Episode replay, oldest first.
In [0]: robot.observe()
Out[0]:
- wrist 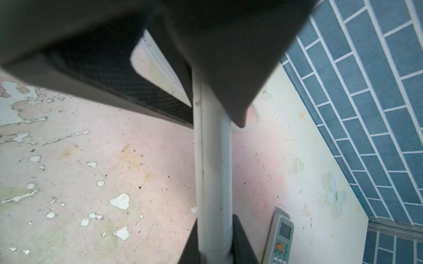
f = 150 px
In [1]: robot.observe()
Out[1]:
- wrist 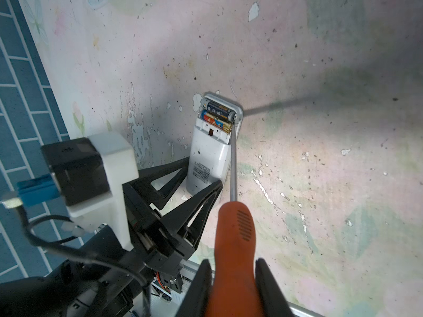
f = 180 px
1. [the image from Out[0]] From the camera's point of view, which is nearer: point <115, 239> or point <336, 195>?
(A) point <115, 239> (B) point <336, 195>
A
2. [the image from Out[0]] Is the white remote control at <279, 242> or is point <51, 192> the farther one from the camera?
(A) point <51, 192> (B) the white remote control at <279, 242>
B
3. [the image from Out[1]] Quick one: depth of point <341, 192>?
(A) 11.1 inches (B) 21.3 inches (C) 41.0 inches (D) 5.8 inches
D
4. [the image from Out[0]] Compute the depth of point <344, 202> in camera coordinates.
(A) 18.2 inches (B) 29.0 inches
A
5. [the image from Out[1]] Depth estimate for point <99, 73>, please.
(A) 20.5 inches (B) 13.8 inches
B
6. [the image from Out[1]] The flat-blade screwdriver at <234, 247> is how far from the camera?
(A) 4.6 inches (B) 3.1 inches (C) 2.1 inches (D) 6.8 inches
B
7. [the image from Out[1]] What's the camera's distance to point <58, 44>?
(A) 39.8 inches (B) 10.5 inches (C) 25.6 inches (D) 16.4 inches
D
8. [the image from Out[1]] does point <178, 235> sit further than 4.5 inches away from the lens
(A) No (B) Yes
B
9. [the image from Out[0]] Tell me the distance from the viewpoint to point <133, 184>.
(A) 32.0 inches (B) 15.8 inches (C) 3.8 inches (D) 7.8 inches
D
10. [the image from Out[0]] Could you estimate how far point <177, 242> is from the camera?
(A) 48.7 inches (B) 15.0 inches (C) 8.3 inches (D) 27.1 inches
C
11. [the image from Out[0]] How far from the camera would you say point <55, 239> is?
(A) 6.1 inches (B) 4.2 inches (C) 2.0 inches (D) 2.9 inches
A
